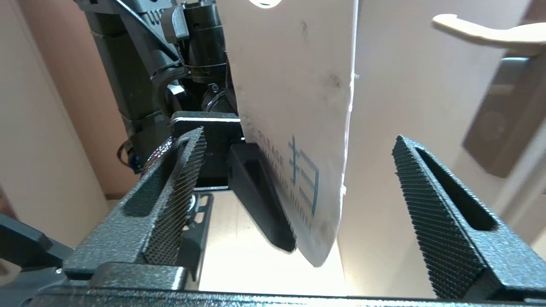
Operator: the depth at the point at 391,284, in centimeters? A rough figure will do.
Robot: Approximately 63cm
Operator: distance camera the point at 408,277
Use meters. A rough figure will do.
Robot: Approximately 0.55m
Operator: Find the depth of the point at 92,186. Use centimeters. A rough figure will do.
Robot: Approximately 125cm
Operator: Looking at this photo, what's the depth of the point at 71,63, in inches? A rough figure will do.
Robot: Approximately 41in
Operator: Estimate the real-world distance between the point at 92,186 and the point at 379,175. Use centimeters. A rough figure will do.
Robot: Approximately 123cm
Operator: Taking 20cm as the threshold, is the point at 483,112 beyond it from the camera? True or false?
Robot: True
